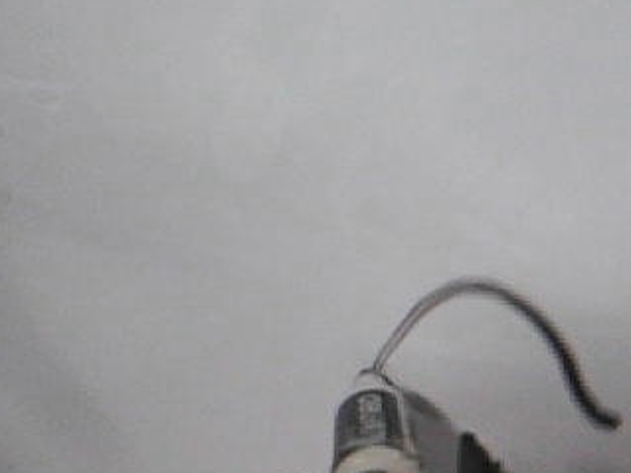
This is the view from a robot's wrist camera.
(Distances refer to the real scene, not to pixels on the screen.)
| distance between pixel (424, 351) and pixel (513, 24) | 7.1 cm |
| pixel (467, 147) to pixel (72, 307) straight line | 19.1 cm |
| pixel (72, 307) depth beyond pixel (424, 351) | 12.7 cm |
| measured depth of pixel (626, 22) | 13.7 cm |
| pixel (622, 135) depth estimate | 14.3 cm |
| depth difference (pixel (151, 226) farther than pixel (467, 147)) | 9.7 cm |
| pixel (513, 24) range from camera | 15.3 cm |
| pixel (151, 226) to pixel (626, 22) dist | 15.7 cm |
